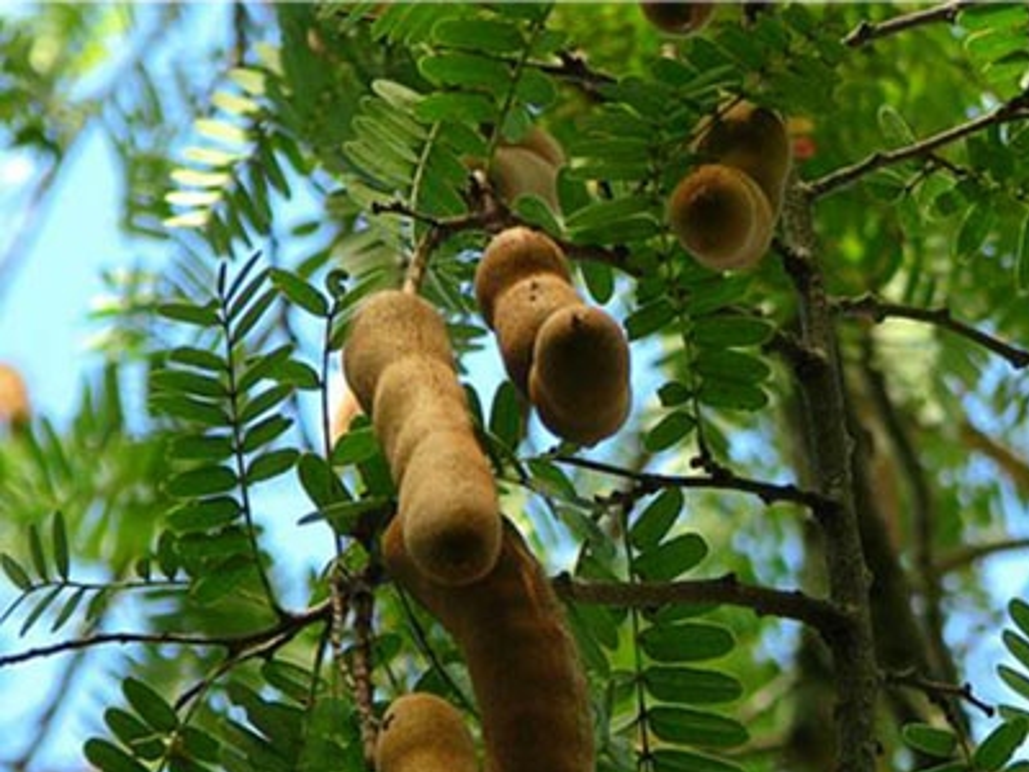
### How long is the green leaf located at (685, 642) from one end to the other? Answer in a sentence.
At full length, the green leaf located at (685, 642) measures close to 2.2 cm.

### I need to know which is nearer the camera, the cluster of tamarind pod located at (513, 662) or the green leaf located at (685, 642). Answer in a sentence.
Of the cluster of tamarind pod located at (513, 662) and the green leaf located at (685, 642), the lower depth value goes to the cluster of tamarind pod.

